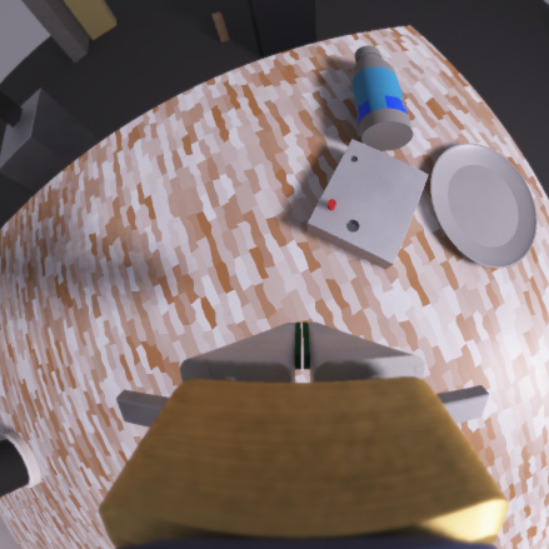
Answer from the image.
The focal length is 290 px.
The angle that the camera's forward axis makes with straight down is 11 degrees.
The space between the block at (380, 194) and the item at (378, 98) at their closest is 0.7 cm.
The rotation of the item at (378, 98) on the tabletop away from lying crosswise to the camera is 89 degrees.
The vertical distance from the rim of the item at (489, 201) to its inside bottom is 0.8 cm.
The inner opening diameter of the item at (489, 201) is 12.9 cm.
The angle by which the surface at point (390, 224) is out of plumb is 90 degrees.
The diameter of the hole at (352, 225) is 1.0 cm.
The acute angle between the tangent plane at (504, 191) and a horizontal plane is 1 degree.
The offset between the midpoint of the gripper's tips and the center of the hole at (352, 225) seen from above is 8.3 cm.
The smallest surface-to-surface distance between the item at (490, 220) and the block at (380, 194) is 0.7 cm.
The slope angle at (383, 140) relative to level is 90 degrees.
